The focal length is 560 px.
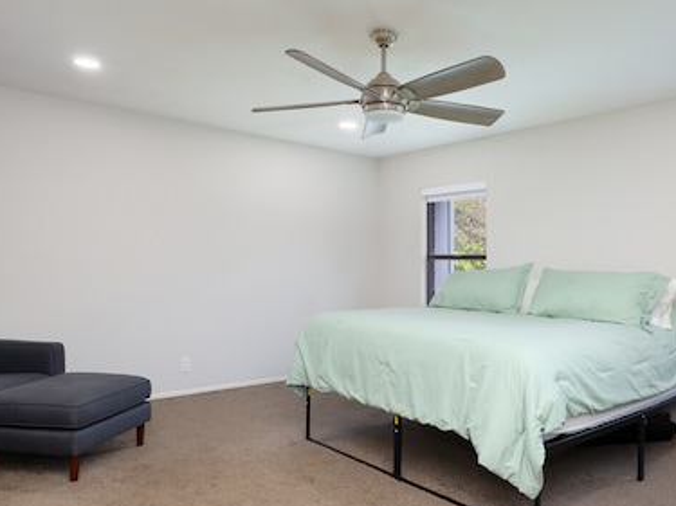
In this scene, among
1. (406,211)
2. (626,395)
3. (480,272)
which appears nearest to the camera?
(626,395)

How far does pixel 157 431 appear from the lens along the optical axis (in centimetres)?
403

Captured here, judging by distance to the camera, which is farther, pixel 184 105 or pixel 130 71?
pixel 184 105

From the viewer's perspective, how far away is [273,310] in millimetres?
5655

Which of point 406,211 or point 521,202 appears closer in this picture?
point 521,202

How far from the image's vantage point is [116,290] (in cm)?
476

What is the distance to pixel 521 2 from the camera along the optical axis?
252cm

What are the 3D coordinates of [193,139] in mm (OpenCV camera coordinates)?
(-1263, -1014, 5135)

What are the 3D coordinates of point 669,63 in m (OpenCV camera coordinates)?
(1.99, -1.14, 3.15)

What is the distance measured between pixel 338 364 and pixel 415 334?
0.65 meters

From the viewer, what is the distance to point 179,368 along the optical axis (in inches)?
199

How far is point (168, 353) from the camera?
16.4 ft

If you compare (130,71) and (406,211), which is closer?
(130,71)

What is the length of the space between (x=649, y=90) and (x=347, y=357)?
2753 mm

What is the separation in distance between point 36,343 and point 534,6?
11.9 ft

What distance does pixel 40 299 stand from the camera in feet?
14.5

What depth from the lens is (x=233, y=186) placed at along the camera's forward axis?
5.36m

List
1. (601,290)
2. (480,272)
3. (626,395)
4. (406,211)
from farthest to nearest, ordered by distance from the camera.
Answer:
(406,211) > (480,272) > (601,290) > (626,395)

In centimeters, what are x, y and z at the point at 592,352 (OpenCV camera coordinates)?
(128, 50, 267)

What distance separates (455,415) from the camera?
2.63 meters

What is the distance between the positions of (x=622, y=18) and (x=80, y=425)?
138 inches

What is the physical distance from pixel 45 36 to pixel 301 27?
1.46 meters

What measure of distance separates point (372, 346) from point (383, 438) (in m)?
0.94
